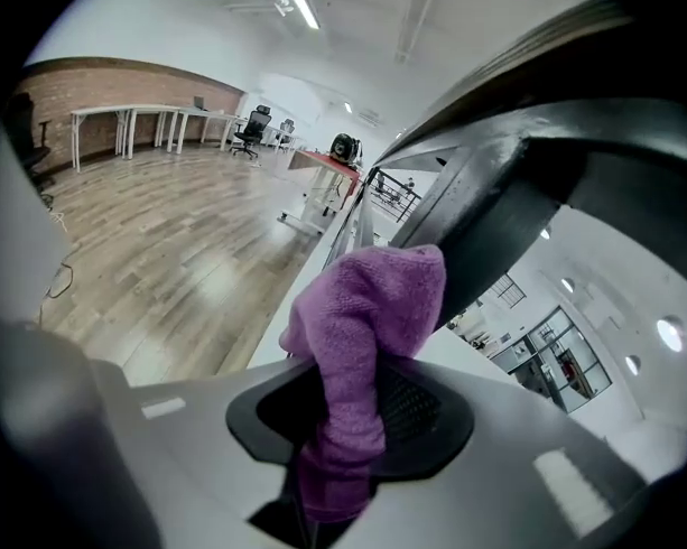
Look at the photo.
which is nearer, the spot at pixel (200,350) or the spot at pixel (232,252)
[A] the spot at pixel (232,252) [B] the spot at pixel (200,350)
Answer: [B]
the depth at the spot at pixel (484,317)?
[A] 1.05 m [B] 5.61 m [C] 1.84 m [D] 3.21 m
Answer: [B]
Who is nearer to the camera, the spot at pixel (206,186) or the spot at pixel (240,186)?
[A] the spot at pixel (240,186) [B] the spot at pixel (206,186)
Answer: [B]
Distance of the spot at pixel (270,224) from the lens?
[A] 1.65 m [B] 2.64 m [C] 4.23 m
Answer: [A]
